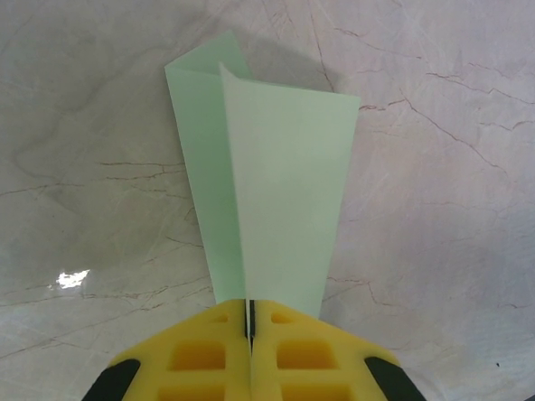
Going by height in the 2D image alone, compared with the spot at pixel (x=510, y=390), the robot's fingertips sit higher.
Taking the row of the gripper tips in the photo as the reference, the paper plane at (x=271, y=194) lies above it.
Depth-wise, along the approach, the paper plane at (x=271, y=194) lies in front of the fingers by 0.044 m.
